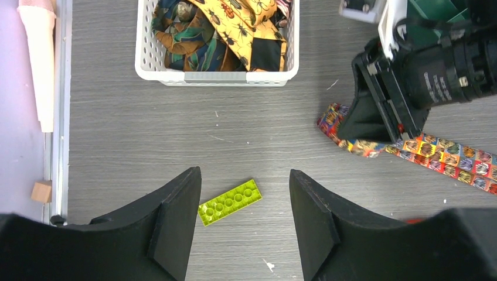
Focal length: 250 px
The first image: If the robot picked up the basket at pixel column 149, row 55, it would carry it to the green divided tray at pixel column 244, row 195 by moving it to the right in the frame.
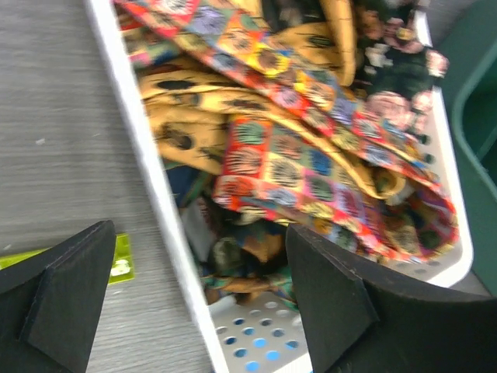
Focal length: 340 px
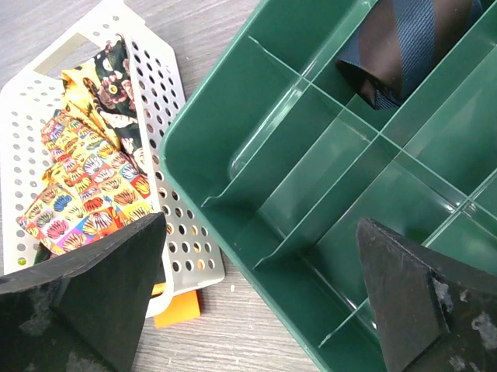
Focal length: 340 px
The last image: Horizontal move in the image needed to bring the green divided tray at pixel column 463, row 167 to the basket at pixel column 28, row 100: left.
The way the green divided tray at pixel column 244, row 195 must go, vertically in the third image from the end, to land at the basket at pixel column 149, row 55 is up.
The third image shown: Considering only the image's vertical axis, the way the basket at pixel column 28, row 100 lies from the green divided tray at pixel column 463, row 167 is up.
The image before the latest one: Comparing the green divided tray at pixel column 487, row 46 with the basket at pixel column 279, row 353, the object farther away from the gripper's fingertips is the green divided tray.
